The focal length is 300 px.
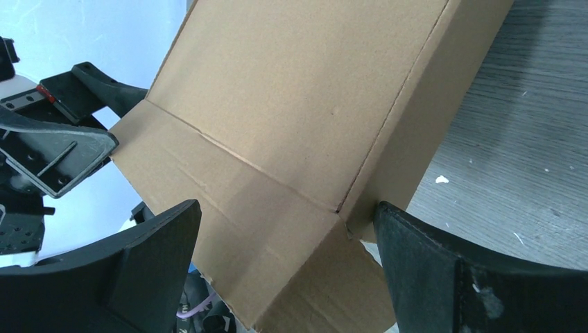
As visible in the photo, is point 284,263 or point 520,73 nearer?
point 284,263

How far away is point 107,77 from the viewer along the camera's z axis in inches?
13.17

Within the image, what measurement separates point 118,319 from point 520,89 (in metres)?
0.244

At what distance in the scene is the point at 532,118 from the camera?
190mm

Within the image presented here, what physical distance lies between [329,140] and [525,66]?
0.495 feet

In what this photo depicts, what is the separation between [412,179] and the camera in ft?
0.531

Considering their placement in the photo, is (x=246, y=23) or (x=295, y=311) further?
(x=246, y=23)

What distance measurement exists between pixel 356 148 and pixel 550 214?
0.155 m

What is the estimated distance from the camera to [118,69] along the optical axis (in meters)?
0.647

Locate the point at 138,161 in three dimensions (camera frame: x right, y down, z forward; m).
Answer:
(-0.116, -0.007, 0.228)

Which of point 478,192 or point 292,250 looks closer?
point 292,250

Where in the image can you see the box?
(290,89)

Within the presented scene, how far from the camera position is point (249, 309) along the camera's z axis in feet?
0.391

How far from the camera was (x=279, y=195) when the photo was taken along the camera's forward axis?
0.467ft

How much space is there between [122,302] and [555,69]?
24.6 centimetres

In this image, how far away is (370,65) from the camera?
0.138 metres

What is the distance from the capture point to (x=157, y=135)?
0.234 metres

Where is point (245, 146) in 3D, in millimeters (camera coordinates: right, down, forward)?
(-25, -13, 169)
